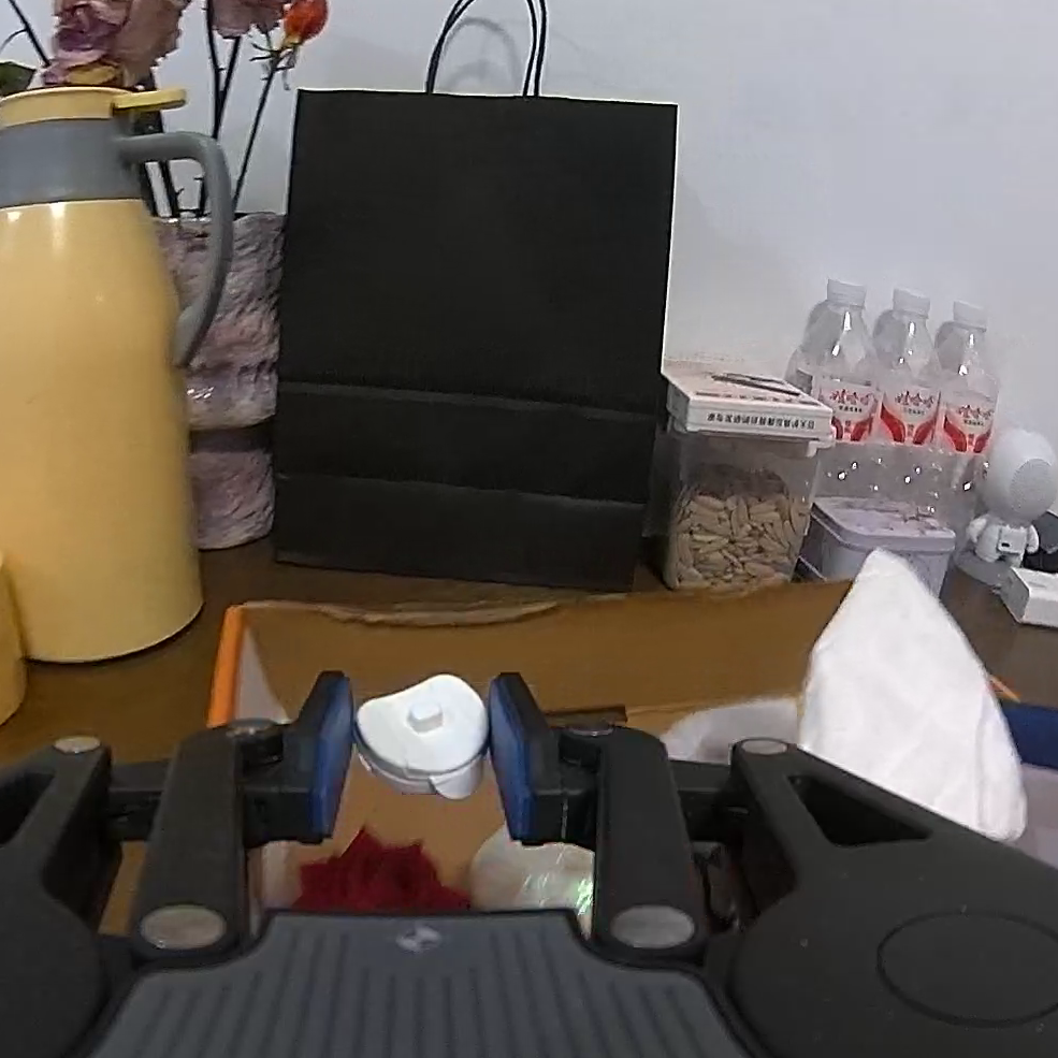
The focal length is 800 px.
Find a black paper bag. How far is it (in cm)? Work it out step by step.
Location: (474, 342)
Edge pixels: (279, 328), (662, 349)
Apparent span = √((662 - 279)² + (349 - 328)²) = 384 px
Physical span ≈ 24.9 cm
Distance = focal length × physical span / apparent span = 800 × 24.9 / 384 = 51.9 cm
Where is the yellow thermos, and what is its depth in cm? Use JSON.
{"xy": [75, 417], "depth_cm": 37.6}
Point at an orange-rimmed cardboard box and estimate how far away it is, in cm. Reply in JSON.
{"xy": [231, 664], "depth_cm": 29.5}
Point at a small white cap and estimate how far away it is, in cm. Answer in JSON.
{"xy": [423, 732], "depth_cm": 13.5}
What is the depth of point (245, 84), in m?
0.549
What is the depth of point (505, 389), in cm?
50.9
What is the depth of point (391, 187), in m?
0.483
